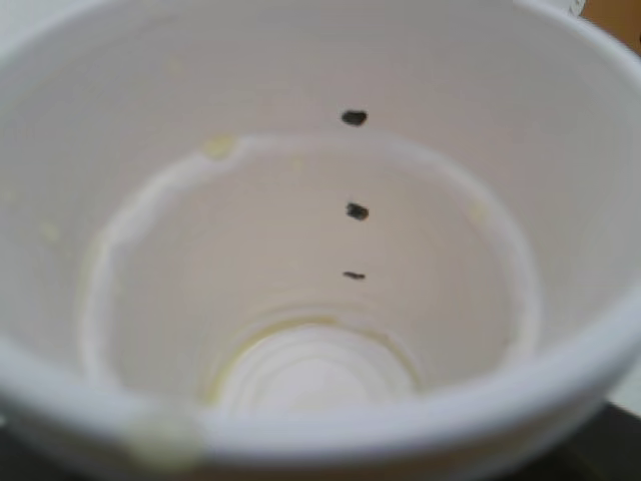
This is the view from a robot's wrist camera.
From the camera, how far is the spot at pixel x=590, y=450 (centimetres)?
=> 5.8
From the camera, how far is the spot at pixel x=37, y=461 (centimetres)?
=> 5.6
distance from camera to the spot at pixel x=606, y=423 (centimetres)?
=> 6.6
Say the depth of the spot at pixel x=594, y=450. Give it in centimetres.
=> 5.8
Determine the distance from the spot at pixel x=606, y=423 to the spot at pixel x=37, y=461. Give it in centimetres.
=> 7.1
